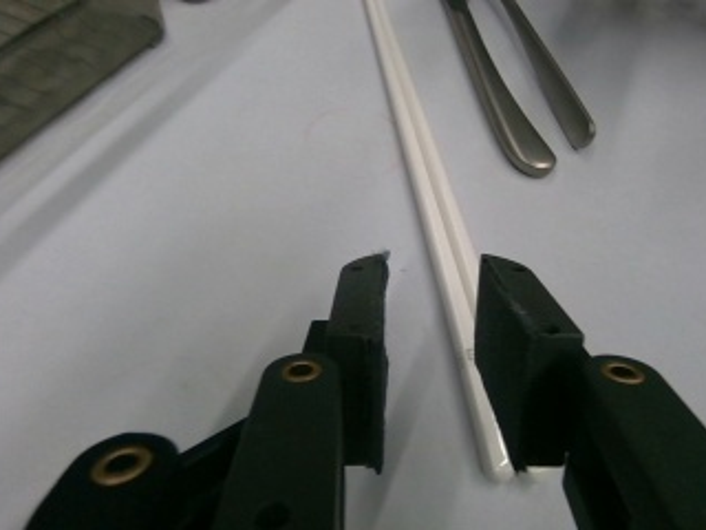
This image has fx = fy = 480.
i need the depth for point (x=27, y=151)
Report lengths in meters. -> 0.172
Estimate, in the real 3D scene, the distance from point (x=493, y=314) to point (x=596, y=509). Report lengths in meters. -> 0.036
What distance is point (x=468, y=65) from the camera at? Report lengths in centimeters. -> 21.5
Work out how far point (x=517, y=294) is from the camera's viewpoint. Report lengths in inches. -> 3.3
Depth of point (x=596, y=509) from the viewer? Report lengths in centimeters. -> 6.4
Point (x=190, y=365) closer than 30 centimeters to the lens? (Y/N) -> Y
